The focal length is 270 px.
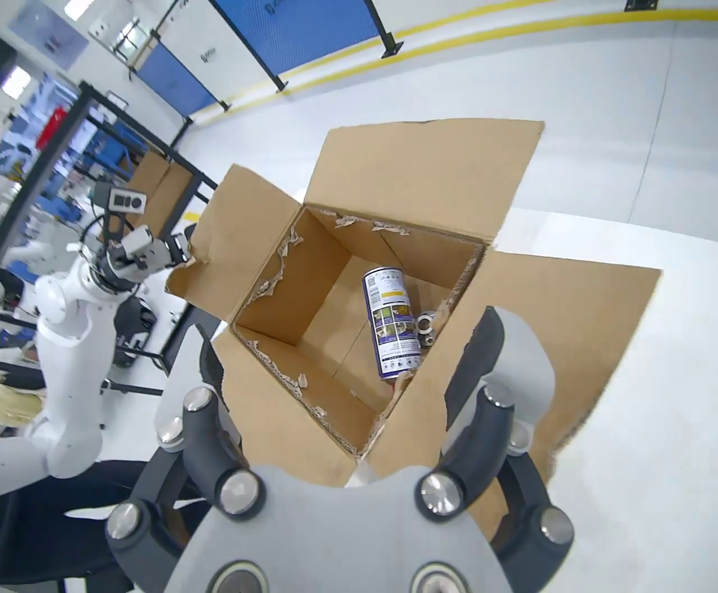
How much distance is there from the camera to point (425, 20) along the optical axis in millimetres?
1788

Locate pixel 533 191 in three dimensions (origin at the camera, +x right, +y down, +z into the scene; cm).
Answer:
(73.8, -42.5, 107.2)

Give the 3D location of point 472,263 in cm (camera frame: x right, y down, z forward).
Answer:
(11.4, -3.0, 25.7)

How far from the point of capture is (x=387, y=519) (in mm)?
53

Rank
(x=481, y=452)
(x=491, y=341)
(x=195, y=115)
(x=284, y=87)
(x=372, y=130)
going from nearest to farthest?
(x=481, y=452) → (x=491, y=341) → (x=372, y=130) → (x=284, y=87) → (x=195, y=115)

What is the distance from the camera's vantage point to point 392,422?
24.1cm

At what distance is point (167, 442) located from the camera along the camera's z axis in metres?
0.075

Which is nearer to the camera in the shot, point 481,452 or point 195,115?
point 481,452

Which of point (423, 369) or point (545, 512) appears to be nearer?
point (545, 512)

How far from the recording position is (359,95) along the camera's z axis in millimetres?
2005

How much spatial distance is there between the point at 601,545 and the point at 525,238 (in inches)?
14.23

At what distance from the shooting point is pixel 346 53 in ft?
7.472

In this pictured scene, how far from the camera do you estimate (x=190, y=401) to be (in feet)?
0.253

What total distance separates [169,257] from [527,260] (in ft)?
1.525

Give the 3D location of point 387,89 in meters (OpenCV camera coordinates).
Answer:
(0.249, -1.469, 1.865)

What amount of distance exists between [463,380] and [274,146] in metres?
2.733

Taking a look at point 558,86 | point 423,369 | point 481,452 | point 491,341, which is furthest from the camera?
point 558,86

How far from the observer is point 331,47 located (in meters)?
2.218

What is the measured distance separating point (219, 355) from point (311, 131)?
223.5cm

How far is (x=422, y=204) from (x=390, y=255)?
0.130m

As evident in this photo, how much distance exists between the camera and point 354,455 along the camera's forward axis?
257 millimetres

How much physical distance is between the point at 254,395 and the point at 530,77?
1879 mm

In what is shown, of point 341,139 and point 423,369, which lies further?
point 341,139
